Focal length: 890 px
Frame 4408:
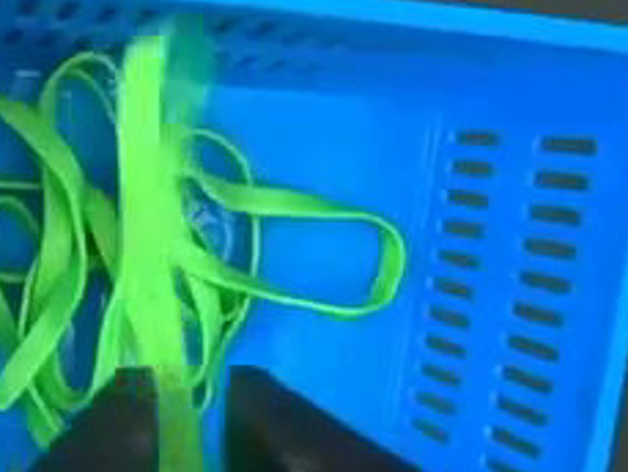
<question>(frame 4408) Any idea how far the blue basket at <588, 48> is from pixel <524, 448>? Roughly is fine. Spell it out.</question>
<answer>eighty-three millimetres</answer>
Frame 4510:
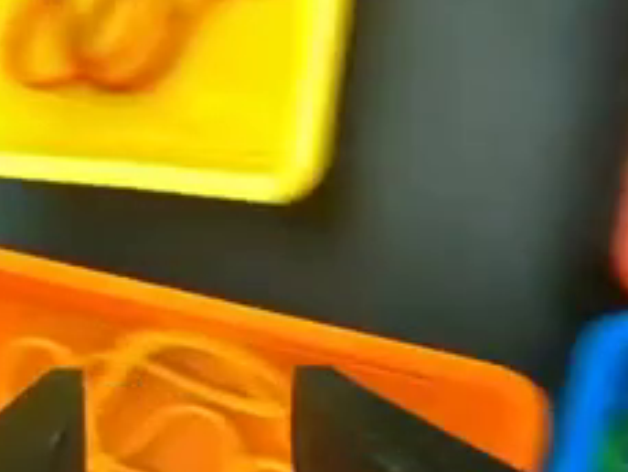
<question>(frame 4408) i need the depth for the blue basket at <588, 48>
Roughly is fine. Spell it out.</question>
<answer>one hundred seventy-seven millimetres</answer>
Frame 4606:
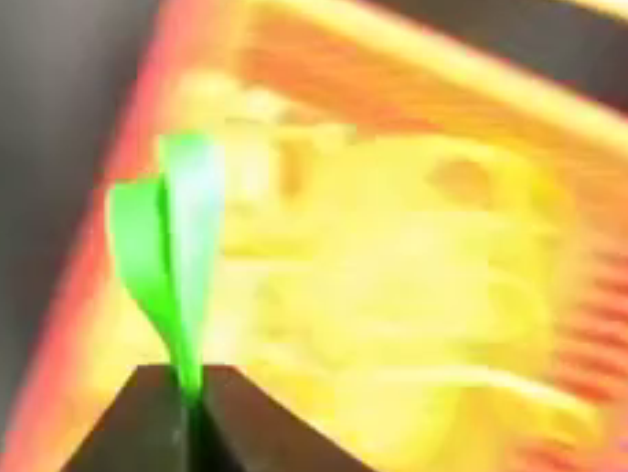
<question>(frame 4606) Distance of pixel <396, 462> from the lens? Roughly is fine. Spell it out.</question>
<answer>two hundred fifty-one millimetres</answer>
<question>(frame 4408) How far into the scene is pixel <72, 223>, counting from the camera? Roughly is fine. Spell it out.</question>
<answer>one hundred eighty millimetres</answer>
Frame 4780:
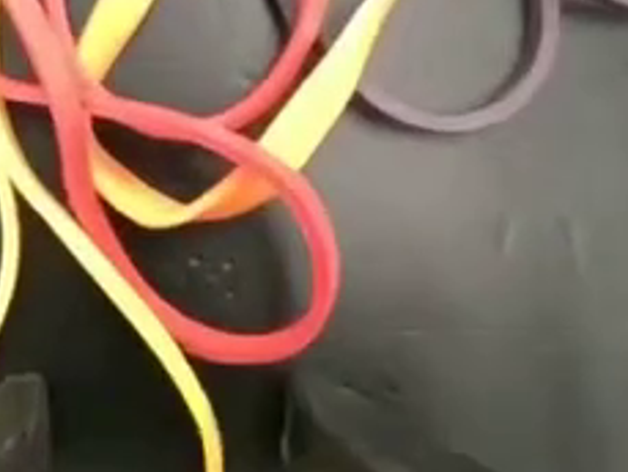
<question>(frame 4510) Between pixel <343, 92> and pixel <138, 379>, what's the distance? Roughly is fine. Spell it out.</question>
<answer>ninety millimetres</answer>
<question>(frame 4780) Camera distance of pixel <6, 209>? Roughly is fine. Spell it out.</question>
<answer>ninety-seven millimetres</answer>
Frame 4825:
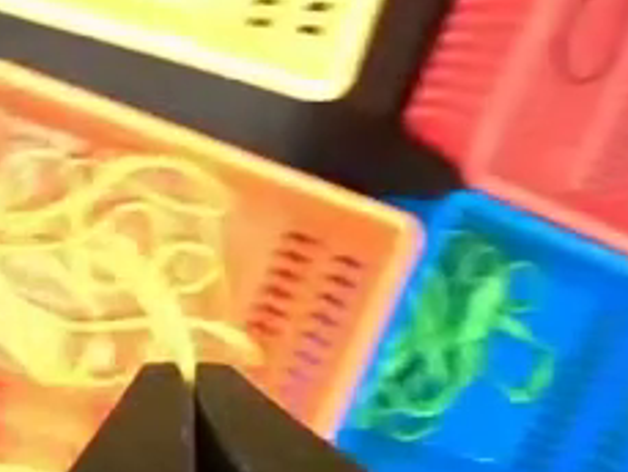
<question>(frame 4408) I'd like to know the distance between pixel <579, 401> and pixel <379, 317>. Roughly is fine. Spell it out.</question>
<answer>fifty-one millimetres</answer>
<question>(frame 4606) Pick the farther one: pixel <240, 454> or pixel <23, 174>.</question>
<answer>pixel <23, 174></answer>
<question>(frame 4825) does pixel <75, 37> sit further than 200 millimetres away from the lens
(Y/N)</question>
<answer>Y</answer>
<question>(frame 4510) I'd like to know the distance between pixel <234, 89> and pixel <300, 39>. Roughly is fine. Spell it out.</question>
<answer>twenty millimetres</answer>
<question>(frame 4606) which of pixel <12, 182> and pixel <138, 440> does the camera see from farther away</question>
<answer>pixel <12, 182></answer>
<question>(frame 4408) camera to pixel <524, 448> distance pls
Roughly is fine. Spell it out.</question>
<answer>two hundred four millimetres</answer>
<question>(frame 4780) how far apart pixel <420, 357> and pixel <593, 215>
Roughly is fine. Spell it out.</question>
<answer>twenty-five millimetres</answer>
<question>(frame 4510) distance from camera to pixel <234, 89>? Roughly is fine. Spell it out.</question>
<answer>two hundred thirty-three millimetres</answer>
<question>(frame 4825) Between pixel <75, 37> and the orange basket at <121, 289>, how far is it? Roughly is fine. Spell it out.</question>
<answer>eighty-seven millimetres</answer>
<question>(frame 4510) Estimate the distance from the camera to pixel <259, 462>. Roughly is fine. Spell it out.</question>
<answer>two hundred twenty-one millimetres</answer>
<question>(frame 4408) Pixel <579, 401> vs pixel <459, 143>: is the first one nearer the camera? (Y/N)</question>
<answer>Y</answer>
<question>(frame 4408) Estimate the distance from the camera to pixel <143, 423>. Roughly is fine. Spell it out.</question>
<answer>eighty-six millimetres</answer>
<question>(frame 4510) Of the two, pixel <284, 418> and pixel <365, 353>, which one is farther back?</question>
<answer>pixel <284, 418></answer>
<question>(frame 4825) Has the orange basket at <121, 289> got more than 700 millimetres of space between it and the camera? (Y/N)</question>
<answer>N</answer>
